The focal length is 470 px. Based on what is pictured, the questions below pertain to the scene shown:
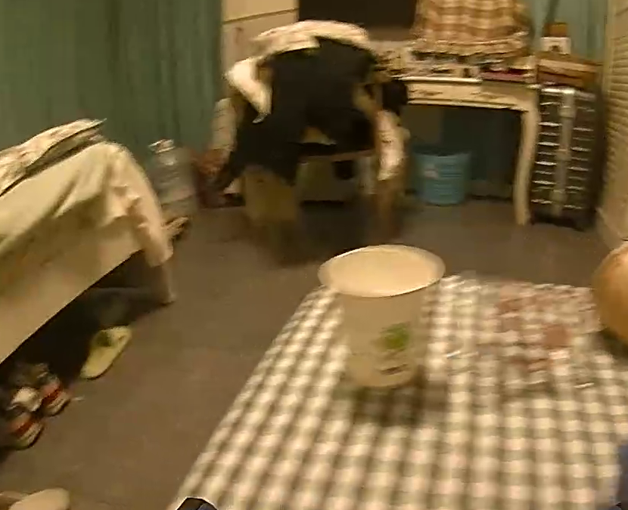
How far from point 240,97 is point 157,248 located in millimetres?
674

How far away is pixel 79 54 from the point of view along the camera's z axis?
9.205 feet

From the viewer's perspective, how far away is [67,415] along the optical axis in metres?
1.089

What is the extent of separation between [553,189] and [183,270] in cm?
169.6

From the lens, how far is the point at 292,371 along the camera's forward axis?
0.331 m

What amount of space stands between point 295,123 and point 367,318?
4.299 ft

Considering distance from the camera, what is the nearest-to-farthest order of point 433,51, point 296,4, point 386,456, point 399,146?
point 386,456
point 399,146
point 433,51
point 296,4

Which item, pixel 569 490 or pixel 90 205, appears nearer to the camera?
pixel 569 490

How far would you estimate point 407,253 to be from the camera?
1.035 feet

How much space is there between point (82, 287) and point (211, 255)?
82.1 cm

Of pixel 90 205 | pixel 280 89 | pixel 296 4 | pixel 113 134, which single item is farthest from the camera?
pixel 113 134

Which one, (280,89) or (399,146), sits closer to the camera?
(280,89)

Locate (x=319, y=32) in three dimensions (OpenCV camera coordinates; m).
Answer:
(-0.017, -0.781, 1.493)

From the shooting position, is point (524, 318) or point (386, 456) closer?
point (386, 456)

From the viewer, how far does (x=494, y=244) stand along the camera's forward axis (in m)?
1.883

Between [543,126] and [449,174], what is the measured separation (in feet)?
1.853

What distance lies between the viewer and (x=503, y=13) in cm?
205.7

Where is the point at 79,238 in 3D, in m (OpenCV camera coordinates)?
(-0.659, -0.083, 1.199)

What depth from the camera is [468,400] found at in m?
0.280

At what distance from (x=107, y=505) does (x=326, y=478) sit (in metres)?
0.808

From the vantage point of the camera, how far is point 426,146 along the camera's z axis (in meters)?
2.466

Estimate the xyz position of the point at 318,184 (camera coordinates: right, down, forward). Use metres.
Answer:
(0.017, -0.360, 2.370)

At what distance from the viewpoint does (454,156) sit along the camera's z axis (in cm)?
229.8
